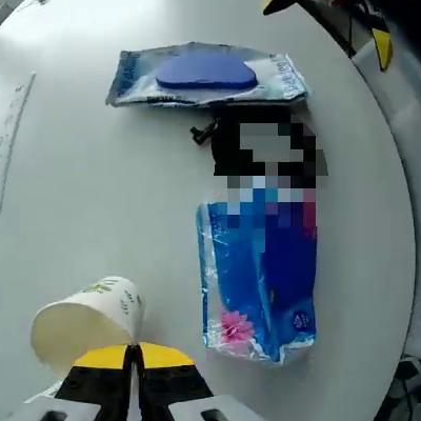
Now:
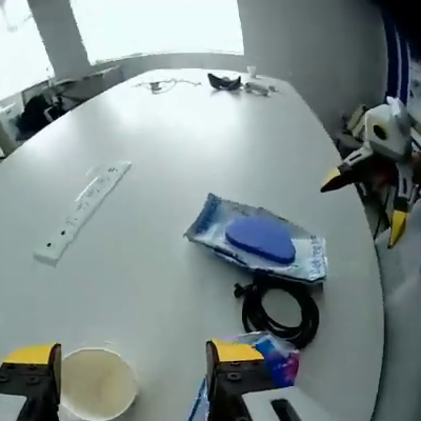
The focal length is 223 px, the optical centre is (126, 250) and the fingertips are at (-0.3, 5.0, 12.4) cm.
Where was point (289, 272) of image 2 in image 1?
[255, 95]
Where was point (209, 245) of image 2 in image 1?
[139, 100]
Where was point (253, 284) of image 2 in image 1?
[214, 123]
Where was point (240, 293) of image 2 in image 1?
[202, 137]
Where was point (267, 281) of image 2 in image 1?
[231, 115]
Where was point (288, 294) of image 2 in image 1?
[266, 125]
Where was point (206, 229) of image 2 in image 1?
[131, 87]
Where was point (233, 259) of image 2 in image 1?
[175, 103]
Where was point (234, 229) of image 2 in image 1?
[165, 73]
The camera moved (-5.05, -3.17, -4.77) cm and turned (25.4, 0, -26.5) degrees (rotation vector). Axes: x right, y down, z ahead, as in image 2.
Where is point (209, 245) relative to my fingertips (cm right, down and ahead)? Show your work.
Same point in image 1: (139, 100)
Lens distortion: too large to triangulate
Depth by eye ≈ 28.5 cm
Right of the camera ≈ 11.2 cm
Down from the camera ≈ -0.6 cm
From the fingertips = (right, down, depth) - fingertips = (11.2, -0.6, 28.5) - (-0.3, 5.0, 12.4) = (11.5, -5.6, 16.1) cm
Between the fingers? no
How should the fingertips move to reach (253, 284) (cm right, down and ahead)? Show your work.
Same point in image 1: (214, 123)
Lens distortion: significant, but it mostly cancels in the depth
Without the rotation = (214, 123) rotated by (-25.4, 0, 26.5) degrees = (227, 276)
Shift in x = 227 - 253 = -26 px
Pixels from centre = 227 - 126 = 101 px
Depth = (focal length · move right - pixels from centre · move ahead) / shift = (223 · (-5.05) - 101 · (-4.77)) / (-26) = (-1126.15 - (-481.77)) / (-26) = -644.38 / (-26) = 24.8 cm
Right of the camera ≈ 16.1 cm
Down from the camera ≈ 4.4 cm
From the fingertips = (right, down, depth) - fingertips = (16.1, 4.4, 24.8) - (-0.3, 5.0, 12.4) = (16.4, -0.6, 12.4) cm
Between the fingers? no
